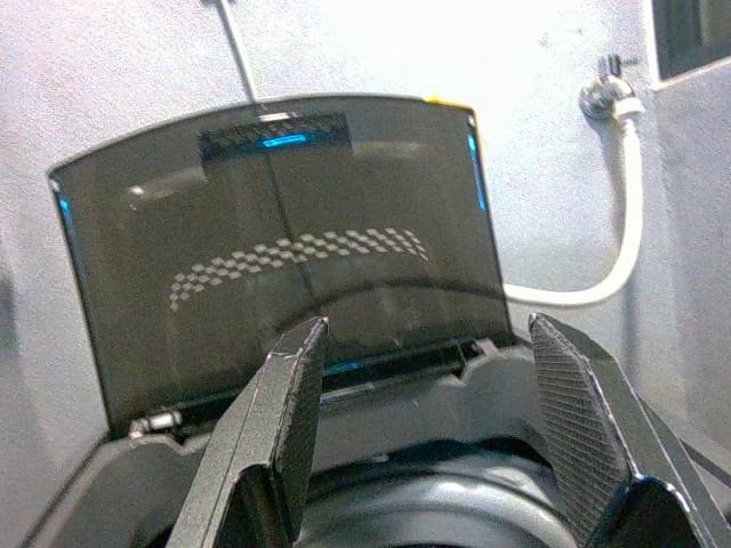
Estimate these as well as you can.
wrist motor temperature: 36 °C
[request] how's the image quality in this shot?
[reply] It's a bit soft and grainy, with the wall looking overexposed in places.
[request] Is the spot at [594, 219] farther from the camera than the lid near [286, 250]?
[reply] yes
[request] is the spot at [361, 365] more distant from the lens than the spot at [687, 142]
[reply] no
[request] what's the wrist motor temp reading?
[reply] 36 °C
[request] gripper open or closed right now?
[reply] The gripper is open, with a wide gap between its two fingers.
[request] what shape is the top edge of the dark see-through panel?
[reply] Gently curved, like a shallow arch
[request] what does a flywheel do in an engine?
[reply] It stores rotational energy to smooth out the engine's speed between power strokes.
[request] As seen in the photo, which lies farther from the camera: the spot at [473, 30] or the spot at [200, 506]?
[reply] The spot at [473, 30] is the more distant one.
